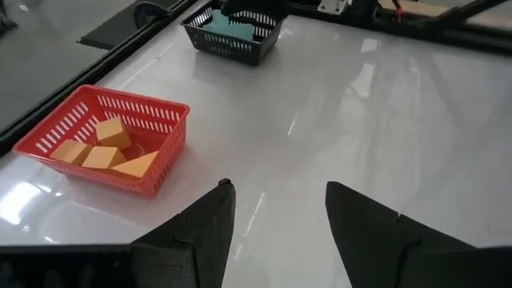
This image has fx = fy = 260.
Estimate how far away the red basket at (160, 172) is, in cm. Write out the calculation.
Physical span ≈ 15.4 cm
Edge pixels: (44, 117), (179, 154)
Span in pixels = √((179 - 44)² + (154 - 117)²) = 140 px
Distance = focal length × physical span / span in pixels = 260 × 15.4 / 140 = 28.6 cm
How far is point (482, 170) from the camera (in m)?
0.317
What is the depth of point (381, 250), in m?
0.067
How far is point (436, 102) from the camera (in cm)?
39.2
